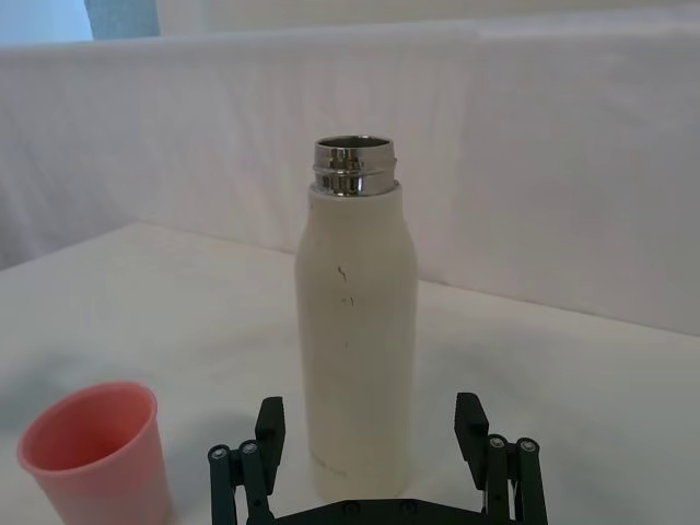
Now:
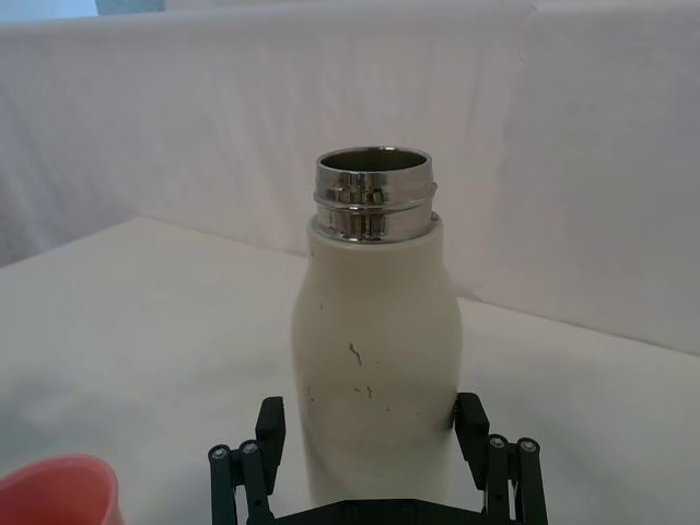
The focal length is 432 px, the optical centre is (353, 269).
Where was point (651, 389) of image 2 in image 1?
[587, 346]
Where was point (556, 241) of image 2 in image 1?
[507, 227]
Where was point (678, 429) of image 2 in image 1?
[605, 373]
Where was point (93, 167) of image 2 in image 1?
[92, 176]
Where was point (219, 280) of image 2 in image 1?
[215, 273]
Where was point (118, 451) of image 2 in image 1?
hidden
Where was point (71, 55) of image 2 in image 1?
[75, 73]
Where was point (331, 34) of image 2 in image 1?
[313, 55]
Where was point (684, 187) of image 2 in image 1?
[604, 177]
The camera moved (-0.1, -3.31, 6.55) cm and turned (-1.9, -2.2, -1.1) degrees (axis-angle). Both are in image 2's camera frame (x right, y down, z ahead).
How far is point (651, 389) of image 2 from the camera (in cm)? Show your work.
In image 1: (587, 346)
Lens distortion: small
Without the rotation = (587, 346) rotated by (1.9, 2.2, 1.1) degrees = (606, 338)
Parallax in y = 338 - 389 = -51 px
Pixels from centre = 338 - 269 = 69 px
Depth = (focal length × move down - pixels from centre × move ahead) / parallax = (432 × (-3.31) - 69 × 6.55) / (-51) = (-1429.92 - 451.95) / (-51) = -1881.87 / (-51) = 36.9 cm
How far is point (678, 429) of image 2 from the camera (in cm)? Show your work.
In image 1: (605, 373)
Lens distortion: small
Without the rotation = (605, 373) rotated by (1.9, 2.2, 1.1) degrees = (624, 365)
Parallax in y = 365 - 429 = -64 px
Pixels from centre = 365 - 269 = 96 px
Depth = (focal length × move down - pixels from centre × move ahead) / parallax = (432 × (-3.31) - 96 × 6.55) / (-64) = (-1429.92 - 628.8) / (-64) = -2058.72 / (-64) = 32.2 cm
